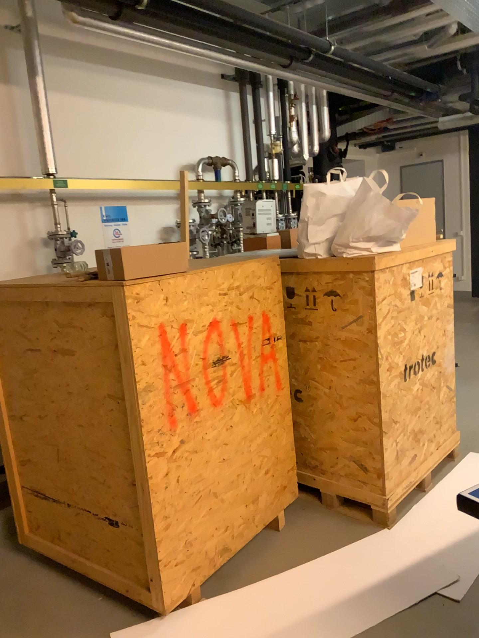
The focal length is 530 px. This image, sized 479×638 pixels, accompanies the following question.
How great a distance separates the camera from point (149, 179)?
13.5 ft

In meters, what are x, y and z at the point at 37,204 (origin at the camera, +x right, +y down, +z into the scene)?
(-1.29, -0.69, 3.40)

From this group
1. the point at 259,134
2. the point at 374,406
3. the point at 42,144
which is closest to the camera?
the point at 374,406

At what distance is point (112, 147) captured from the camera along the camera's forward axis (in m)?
3.89

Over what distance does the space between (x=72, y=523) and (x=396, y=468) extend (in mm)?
1643

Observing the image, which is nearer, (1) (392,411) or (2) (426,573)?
(2) (426,573)

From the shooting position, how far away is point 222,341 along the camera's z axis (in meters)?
2.34

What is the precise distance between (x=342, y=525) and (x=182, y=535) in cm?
95

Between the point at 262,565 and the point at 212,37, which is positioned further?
the point at 212,37

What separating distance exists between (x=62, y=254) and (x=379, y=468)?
2252mm

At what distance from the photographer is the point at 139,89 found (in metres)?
4.10

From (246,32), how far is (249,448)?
266 cm

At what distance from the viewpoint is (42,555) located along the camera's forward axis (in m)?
2.68

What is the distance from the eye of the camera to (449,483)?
299 cm

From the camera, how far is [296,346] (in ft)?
9.37

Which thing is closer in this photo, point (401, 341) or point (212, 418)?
point (212, 418)

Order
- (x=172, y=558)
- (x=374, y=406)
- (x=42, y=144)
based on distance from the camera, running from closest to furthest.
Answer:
(x=172, y=558)
(x=374, y=406)
(x=42, y=144)

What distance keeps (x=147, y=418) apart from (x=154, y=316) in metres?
0.38

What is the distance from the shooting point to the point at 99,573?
2.35 m

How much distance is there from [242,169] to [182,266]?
9.64 feet

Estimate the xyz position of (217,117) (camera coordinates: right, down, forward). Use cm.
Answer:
(-19, -178, 484)

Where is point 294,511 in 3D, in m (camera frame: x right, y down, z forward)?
(0.31, 1.09, 2.90)

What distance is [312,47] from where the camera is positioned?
3.85m
